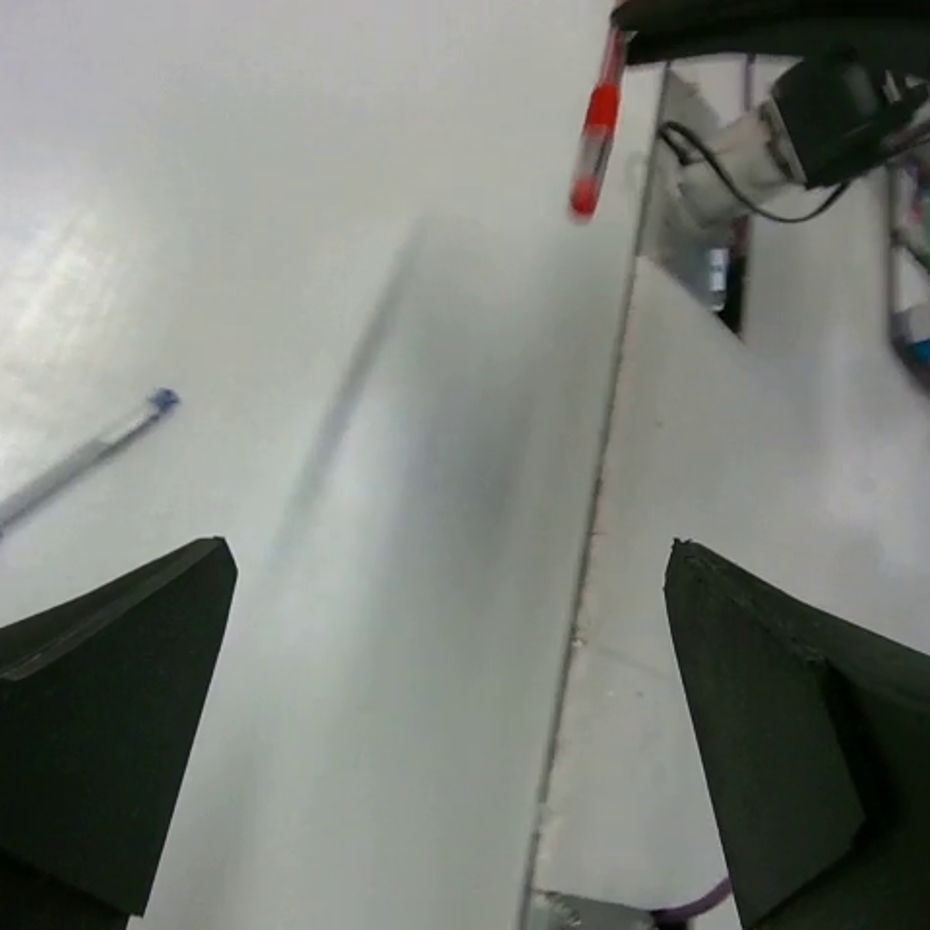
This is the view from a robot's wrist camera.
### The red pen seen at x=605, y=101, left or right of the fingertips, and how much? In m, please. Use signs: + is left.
-0.051

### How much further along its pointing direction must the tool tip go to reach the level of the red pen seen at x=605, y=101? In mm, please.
170

